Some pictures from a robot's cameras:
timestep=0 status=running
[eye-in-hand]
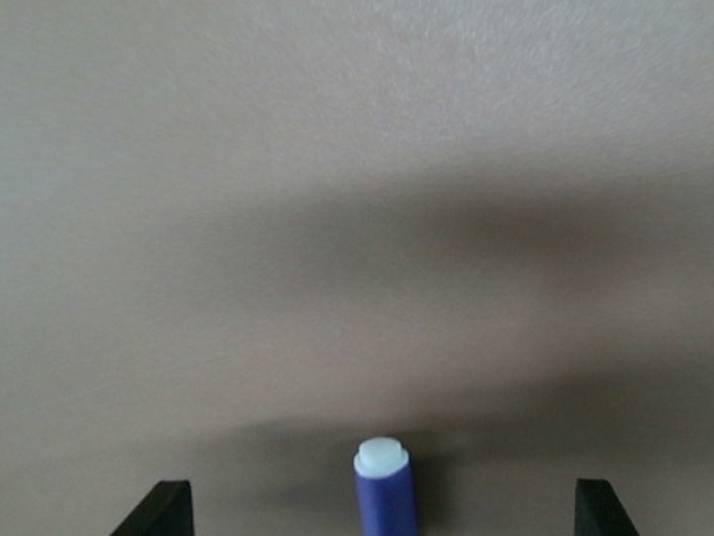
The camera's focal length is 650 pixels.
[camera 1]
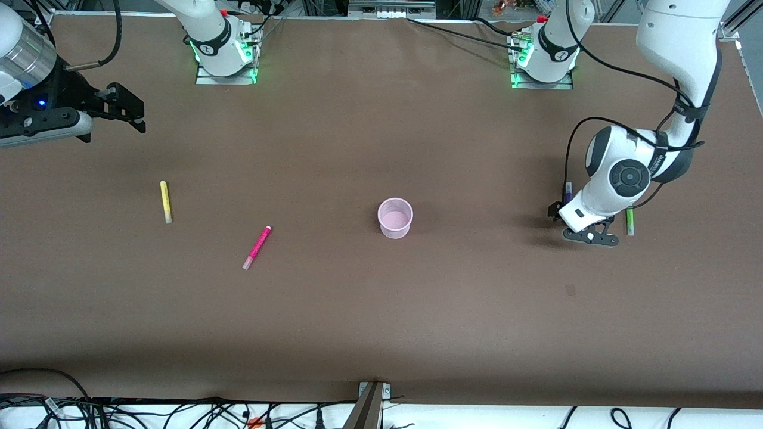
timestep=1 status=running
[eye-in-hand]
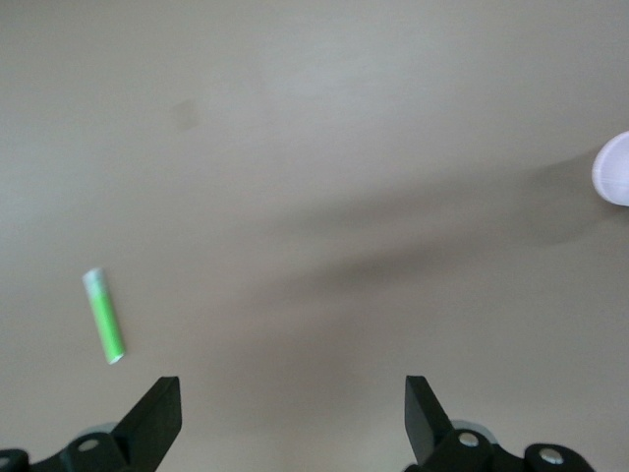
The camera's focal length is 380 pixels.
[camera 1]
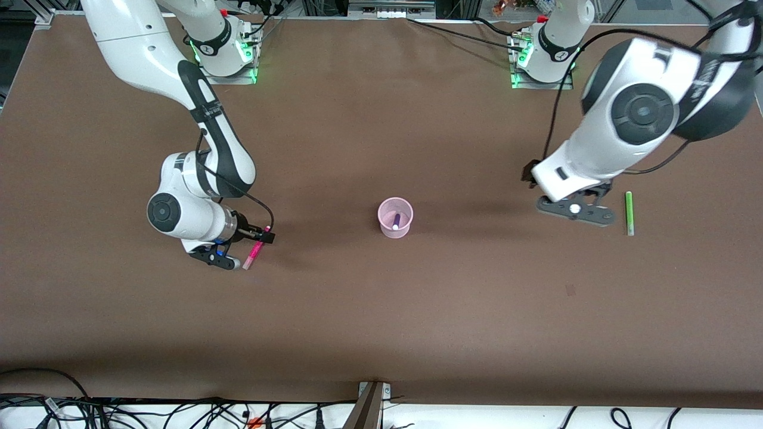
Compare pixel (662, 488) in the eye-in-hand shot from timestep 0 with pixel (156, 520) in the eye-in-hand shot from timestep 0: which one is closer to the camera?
pixel (156, 520) in the eye-in-hand shot from timestep 0
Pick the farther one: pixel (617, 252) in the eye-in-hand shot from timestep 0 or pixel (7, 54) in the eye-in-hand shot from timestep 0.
pixel (7, 54) in the eye-in-hand shot from timestep 0
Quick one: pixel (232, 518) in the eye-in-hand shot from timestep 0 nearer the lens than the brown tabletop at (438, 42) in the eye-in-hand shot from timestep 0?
no
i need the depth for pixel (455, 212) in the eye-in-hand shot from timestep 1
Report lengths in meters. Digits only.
0.442
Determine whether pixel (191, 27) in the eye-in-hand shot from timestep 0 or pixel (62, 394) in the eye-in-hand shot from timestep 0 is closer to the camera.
pixel (191, 27) in the eye-in-hand shot from timestep 0
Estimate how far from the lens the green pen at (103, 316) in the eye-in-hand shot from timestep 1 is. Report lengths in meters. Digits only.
0.519
